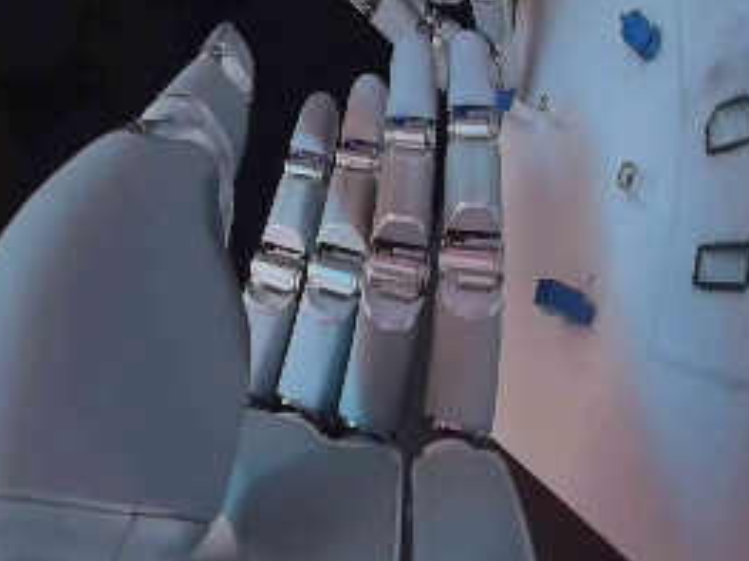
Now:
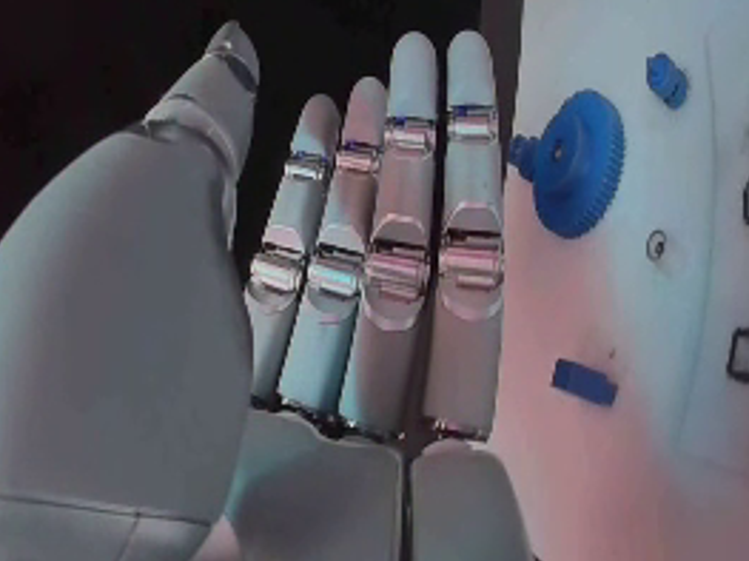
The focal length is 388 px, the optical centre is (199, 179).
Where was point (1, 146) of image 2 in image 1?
[11, 110]
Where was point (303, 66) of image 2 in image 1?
[306, 36]
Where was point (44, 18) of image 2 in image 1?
out of view
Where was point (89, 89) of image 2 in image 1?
[98, 52]
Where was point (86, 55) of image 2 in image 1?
[95, 19]
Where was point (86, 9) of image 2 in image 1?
out of view
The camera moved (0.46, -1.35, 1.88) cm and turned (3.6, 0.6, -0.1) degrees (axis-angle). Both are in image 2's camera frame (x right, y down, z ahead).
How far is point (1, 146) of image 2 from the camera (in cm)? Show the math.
In image 1: (11, 110)
Lens distortion: too large to triangulate
Estimated depth ≈ 63.8 cm
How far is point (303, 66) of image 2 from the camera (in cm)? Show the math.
In image 1: (306, 36)
Lens distortion: too large to triangulate
Estimated depth ≈ 55.5 cm
